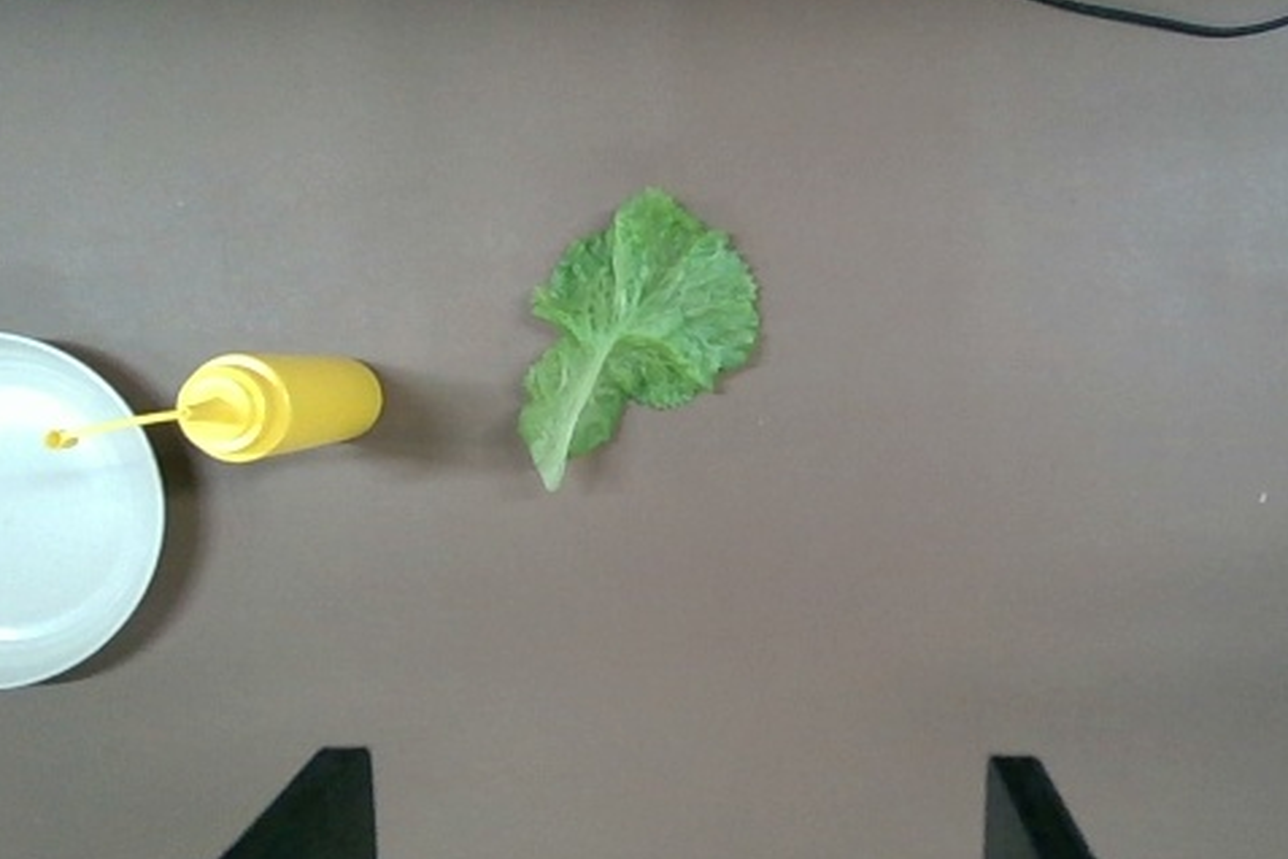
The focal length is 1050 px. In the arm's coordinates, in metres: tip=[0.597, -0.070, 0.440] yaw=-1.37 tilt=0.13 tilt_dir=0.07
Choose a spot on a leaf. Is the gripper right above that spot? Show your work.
Leaf: at (652, 298)
Going straight down, the gripper lands at: (719, 511)
Error right in the image ≈ -0.036 m
Error up in the image ≈ 0.122 m
Image right, in the arm's axes = (cos(yaw), sin(yaw)) = (cos(-1.37), sin(-1.37)) = (0.199, -0.980)
Image up, in the arm's axes = (-sin(yaw), cos(yaw)) = (0.980, 0.199)
Move = error right × image right + error up × image up = -0.036 × (0.199, -0.980) + 0.122 × (0.980, 0.199) = (0.112, 0.060) m
Target = tip + move = (0.597, -0.070) + (0.112, 0.060) = (0.709, -0.010) m
Distance to move = √(0.112² + 0.060²) = 0.127 m
Lined up (within 0.02 m)? 0.127 ≥ 0.02, so no
